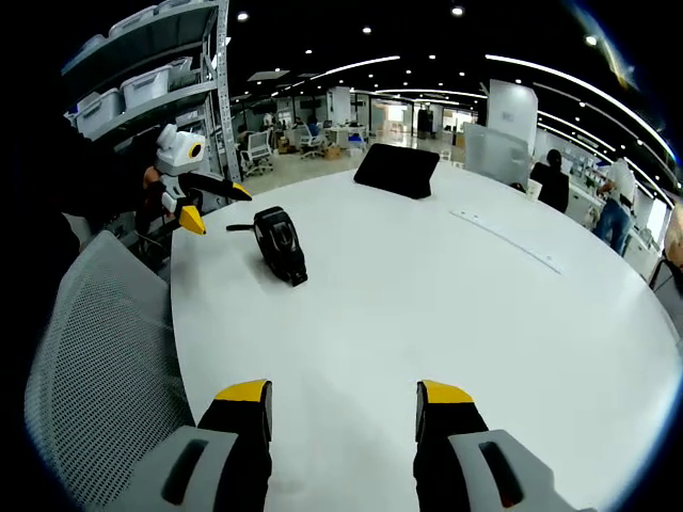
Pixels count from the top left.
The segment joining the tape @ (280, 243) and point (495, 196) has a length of 62.4 cm.
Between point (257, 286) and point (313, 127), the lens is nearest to point (257, 286).
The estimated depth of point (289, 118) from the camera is 461.9 cm.
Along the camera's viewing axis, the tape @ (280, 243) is 28.7 cm out.
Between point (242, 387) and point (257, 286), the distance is 22.4 cm.
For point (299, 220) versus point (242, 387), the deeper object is point (299, 220).
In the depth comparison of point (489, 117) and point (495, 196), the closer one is point (495, 196).
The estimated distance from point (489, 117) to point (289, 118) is 451.2 cm.
